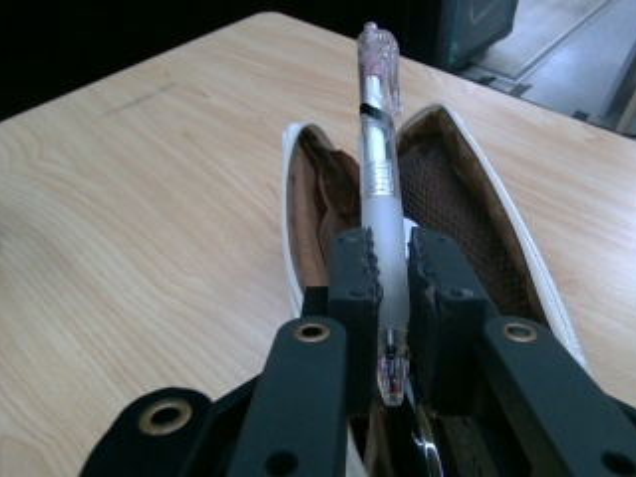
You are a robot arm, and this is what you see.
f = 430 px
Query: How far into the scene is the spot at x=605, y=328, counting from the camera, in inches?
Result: Approx. 9.6 in
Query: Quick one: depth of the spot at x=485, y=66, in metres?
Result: Approx. 1.744 m
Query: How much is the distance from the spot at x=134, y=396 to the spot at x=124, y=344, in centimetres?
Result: Approx. 3.6 cm
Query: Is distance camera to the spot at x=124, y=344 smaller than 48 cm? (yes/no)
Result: Yes
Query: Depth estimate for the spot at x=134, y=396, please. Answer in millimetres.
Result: Approx. 248 mm
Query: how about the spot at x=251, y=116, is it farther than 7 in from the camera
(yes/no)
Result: Yes
